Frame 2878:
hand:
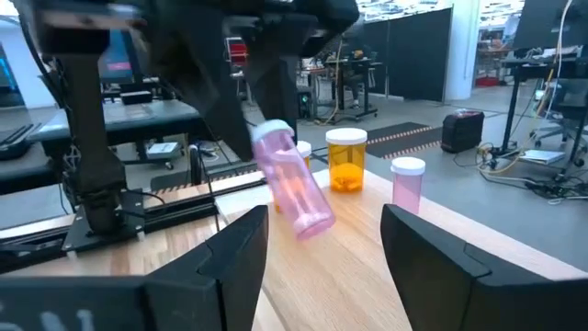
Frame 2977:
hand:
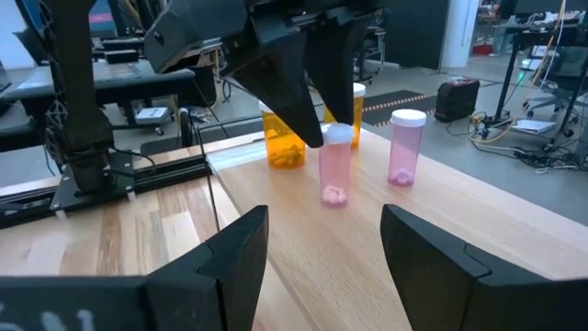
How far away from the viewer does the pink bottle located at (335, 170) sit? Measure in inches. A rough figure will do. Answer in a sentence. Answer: Its depth is about 9 inches.
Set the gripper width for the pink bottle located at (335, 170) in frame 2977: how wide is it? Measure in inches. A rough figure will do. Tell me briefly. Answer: 1 inch
